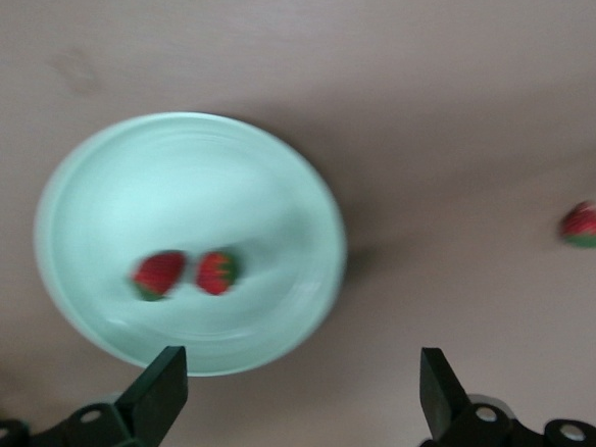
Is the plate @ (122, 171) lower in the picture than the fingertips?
no
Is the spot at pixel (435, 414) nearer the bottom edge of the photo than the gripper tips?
yes
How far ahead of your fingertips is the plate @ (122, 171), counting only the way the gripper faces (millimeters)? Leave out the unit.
106
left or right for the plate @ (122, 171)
left
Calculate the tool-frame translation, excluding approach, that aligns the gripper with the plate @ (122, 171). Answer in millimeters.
left: 128, up: 76
